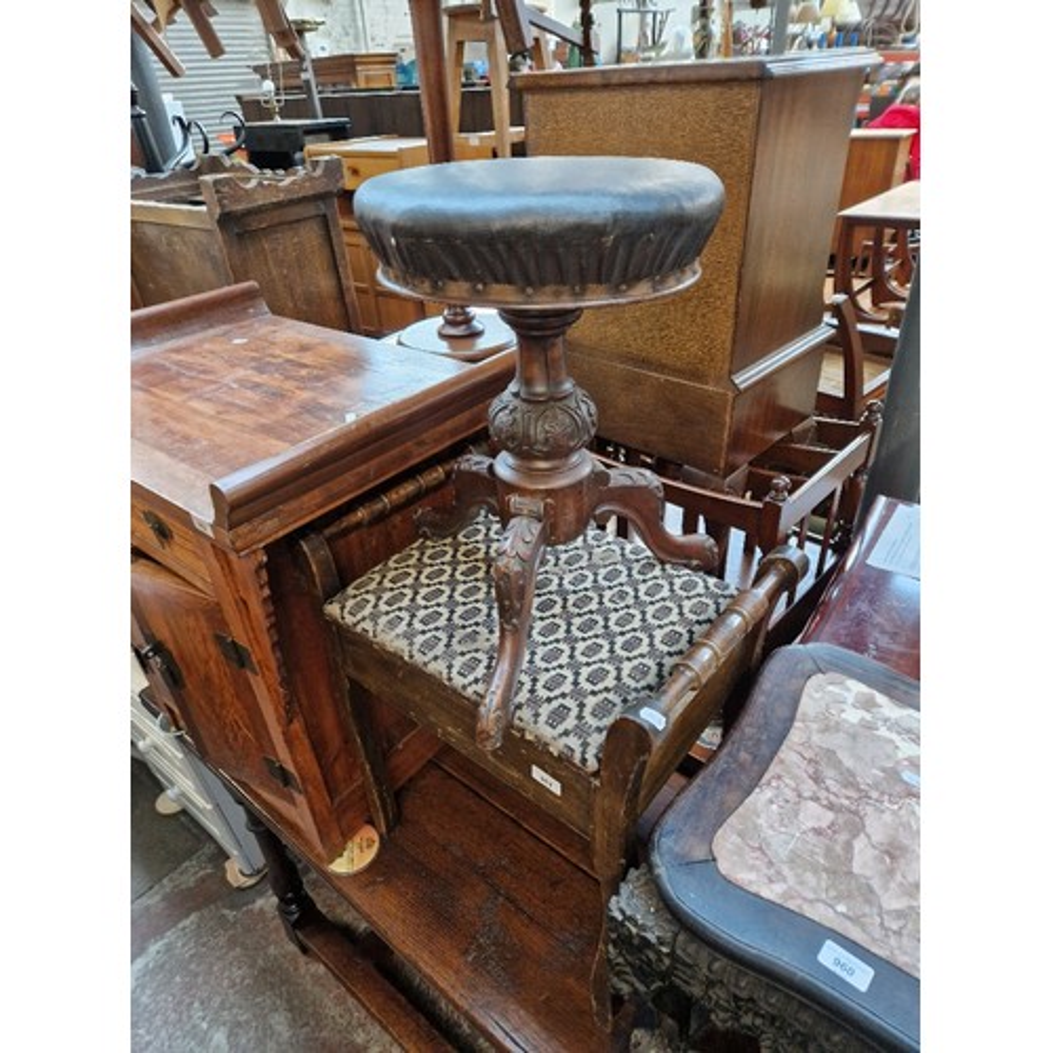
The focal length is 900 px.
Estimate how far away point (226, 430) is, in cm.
97.3
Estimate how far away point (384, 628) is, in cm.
91.5
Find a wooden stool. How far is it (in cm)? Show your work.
Position in the image: (542, 297)
Endpoints: (500, 740), (542, 159)
Size in pixels = √((542 − 500)² + (740 − 159)²) = 583 px
Real size ≈ 47.2 cm
Distance from the camera = focal length × real size ÷ size in pixels = 900 × 47.2 ÷ 583 = 72.9 cm
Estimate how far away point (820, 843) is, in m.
0.711
